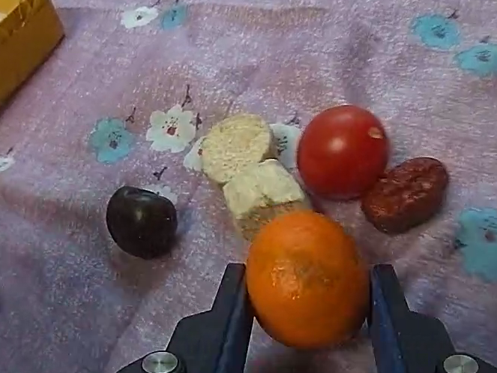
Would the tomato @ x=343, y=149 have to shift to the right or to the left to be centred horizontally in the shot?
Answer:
left
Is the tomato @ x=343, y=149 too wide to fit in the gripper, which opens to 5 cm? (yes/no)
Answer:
No
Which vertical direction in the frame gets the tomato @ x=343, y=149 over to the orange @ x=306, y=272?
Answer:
down
